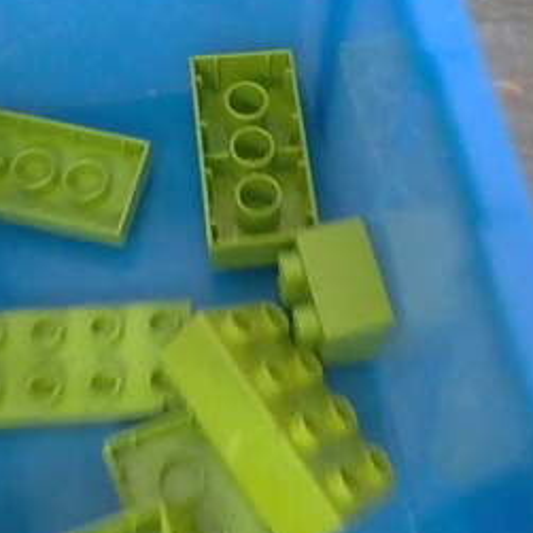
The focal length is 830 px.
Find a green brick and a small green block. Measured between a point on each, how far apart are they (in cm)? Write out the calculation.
Green brick: at (52, 366), depth ≈ 22.7 cm
Small green block: at (9, 166), depth ≈ 24.6 cm
Offset across the image ≈ 6.0 cm
Depth offset = 24.6 - 22.7 = 1.9 cm
Distance = sqrt(offset across the image^2 + depth offset^2) = sqrt(6.0^2 + 1.9^2) = 6.3 cm
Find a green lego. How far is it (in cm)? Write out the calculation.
Pixel: (249, 122)
Edge pixels: (199, 163), (307, 153)
Span in pixels = sqrt((307 - 199)^2 + (163 - 153)^2) = 108 px
True span ≈ 3.2 cm
Depth = focal length * true span / span in pixels = 830 * 3.2 / 108 = 24.6 cm
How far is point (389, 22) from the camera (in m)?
0.176
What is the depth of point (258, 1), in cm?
23.9
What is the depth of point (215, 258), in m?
0.237
